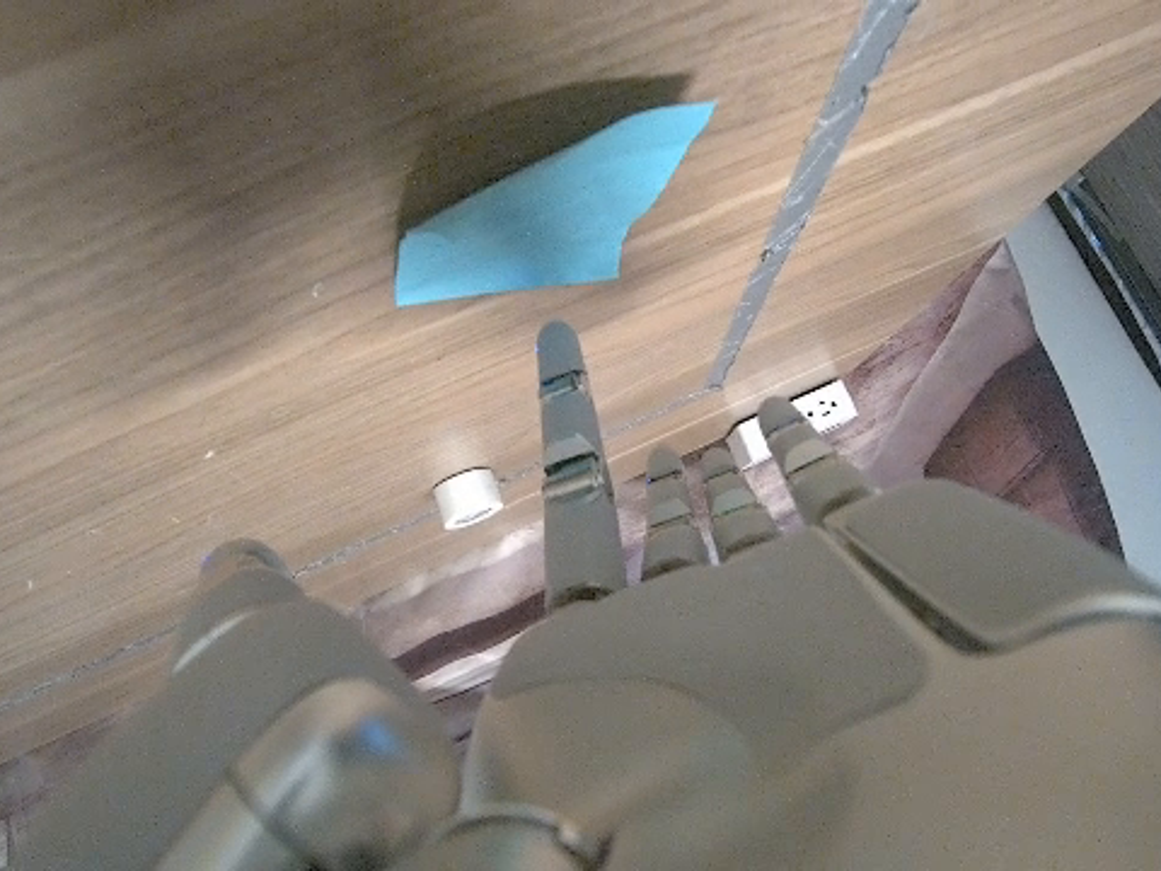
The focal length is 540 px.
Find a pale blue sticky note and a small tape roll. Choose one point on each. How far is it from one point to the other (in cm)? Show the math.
Pale blue sticky note: at (530, 233), depth ~ 15.6 cm
Small tape roll: at (468, 494), depth ~ 34.9 cm
Difference in the image plane ~ 11.2 cm
Depth difference = 34.9 - 15.6 = 19.3 cm
Straight-line distance = sqrt(difference in the image plane**2 + depth difference**2) = sqrt(11.2**2 + 19.3**2) = 22.3 cm
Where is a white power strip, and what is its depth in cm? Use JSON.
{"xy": [828, 407], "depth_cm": 63.1}
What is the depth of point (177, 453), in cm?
19.0
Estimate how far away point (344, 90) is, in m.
0.101
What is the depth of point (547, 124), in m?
0.127
